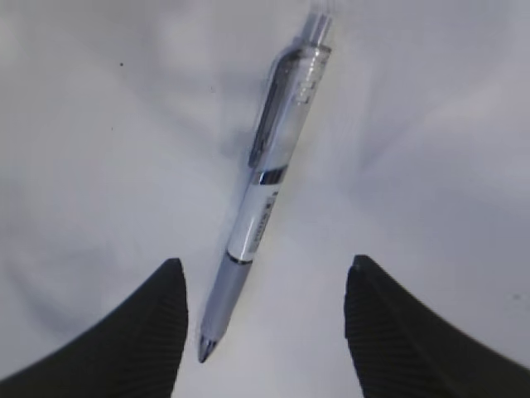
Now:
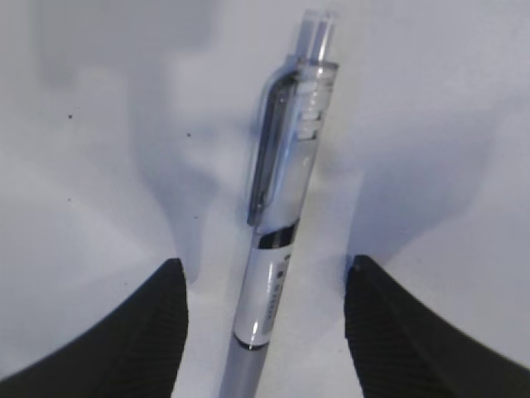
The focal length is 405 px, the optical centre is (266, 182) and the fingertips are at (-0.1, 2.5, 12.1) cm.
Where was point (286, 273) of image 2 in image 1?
[273, 206]
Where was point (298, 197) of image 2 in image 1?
[290, 146]
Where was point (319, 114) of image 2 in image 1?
[313, 84]
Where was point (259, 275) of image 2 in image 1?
[252, 204]
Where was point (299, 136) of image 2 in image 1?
[296, 98]
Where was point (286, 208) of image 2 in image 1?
[279, 154]
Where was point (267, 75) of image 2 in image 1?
[278, 51]
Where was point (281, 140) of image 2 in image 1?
[282, 101]
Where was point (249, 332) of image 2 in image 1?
[240, 249]
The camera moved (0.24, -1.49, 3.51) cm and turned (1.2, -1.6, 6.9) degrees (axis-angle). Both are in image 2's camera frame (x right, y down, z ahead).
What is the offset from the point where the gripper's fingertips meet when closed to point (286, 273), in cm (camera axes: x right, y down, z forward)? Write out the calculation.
Match in image 1: (273, 206)
Lens distortion: small
With the camera's turn undone = (273, 206) rotated by (-1.2, 1.6, -6.9) degrees = (288, 213)
Parallax in y = 213 - 273 = -60 px
Pixels from centre = 213 - 182 = 31 px
Depth = (focal length * move down - pixels from centre * move ahead) / parallax = (405 * (-1.49) - 31 * 3.51) / (-60) = (-603.45 - 108.81) / (-60) = -712.26 / (-60) = 11.9 cm
Right of the camera = (x - centre x) * depth / focal length = (286 - 266) * 11.9 / 405 = 0.6 cm
Down from the camera = (y - centre y) * depth / focal length = (273 - 182) * 11.9 / 405 = 2.7 cm
From the fingertips = (right, down, depth) - fingertips = (0.6, 2.7, 11.9) - (-0.1, 2.5, 12.1) = (0.7, 0.2, -0.2) cm
Would closing now pinch that exact spot? yes
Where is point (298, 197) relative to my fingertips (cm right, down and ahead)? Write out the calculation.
Match in image 1: (290, 146)
Lens distortion: small
With the camera's turn undone = (290, 146) rotated by (-1.2, 1.6, -6.9) degrees = (297, 151)
Parallax in y = 151 - 197 = -46 px
Pixels from centre = 151 - 182 = -31 px
Depth = (focal length * move down - pixels from centre * move ahead) / parallax = (405 * (-1.49) - (-31) * 3.51) / (-46) = (-603.45 - (-108.81)) / (-46) = -494.64 / (-46) = 10.8 cm
Right of the camera = (x - centre x) * depth / focal length = (298 - 266) * 10.8 / 405 = 0.9 cm
Down from the camera = (y - centre y) * depth / focal length = (197 - 182) * 10.8 / 405 = 0.4 cm
From the fingertips = (right, down, depth) - fingertips = (0.9, 0.4, 10.8) - (-0.1, 2.5, 12.1) = (1.0, -2.1, -1.3) cm
Would closing now pinch that exact spot? no
